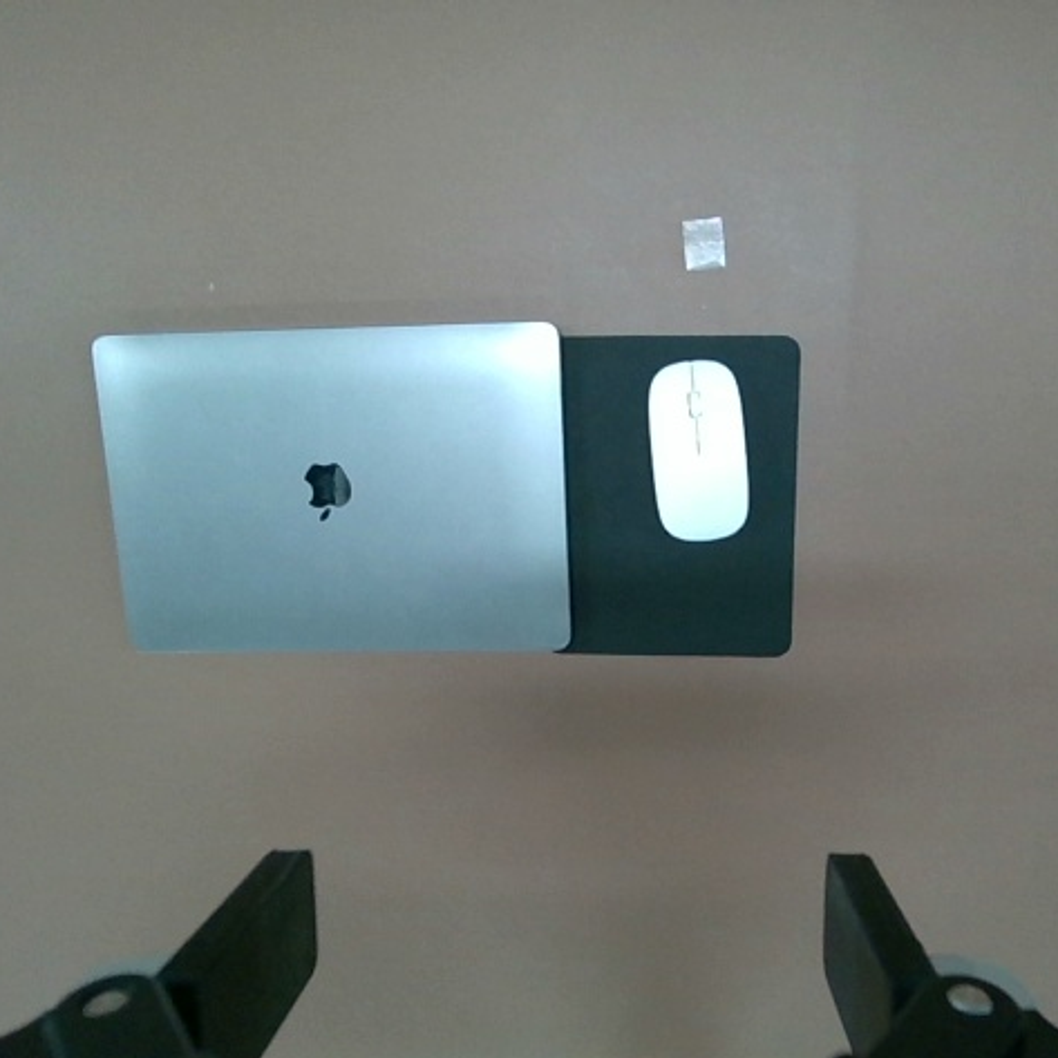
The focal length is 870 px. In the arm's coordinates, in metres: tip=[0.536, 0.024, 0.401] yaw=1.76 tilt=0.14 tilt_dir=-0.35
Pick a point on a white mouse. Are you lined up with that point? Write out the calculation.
White mouse: at (696, 412)
Where the gripper would land: (654, 515)
Gap right in the image ≈ 0.028 m
Gap up in the image ≈ 0.065 m
Image right, in the arm's axes = (cos(yaw), sin(yaw)) = (cos(1.76), sin(1.76)) = (-0.188, 0.982)
Image up, in the arm's axes = (-sin(yaw), cos(yaw)) = (-0.982, -0.188)
Move = gap right * image right + gap up * image up = 0.028 * (-0.188, 0.982) + 0.065 * (-0.982, -0.188) = (-0.069, 0.015) m
Target = tip + move = (0.536, 0.024) + (-0.069, 0.015) = (0.467, 0.039) m
Distance to move = sqrt((-0.069)^2 + 0.015^2) = 0.071 m
Lined up (within 0.02 m)? 0.071 >= 0.02, so no
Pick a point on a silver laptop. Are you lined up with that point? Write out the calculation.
Silver laptop: at (323, 486)
Where the gripper would land: (654, 515)
Gap right in the image ≈ -0.213 m
Gap up in the image ≈ 0.022 m
Image right, in the arm's axes = (cos(yaw), sin(yaw)) = (cos(1.76), sin(1.76)) = (-0.188, 0.982)
Image up, in the arm's axes = (-sin(yaw), cos(yaw)) = (-0.982, -0.188)
Move = gap right * image right + gap up * image up = -0.213 * (-0.188, 0.982) + 0.022 * (-0.982, -0.188) = (0.018, -0.213) m
Target = tip + move = (0.536, 0.024) + (0.018, -0.213) = (0.554, -0.189) m
Distance to move = sqrt(0.018^2 + (-0.213)^2) = 0.214 m
Lined up (within 0.02 m)? 0.214 >= 0.02, so no
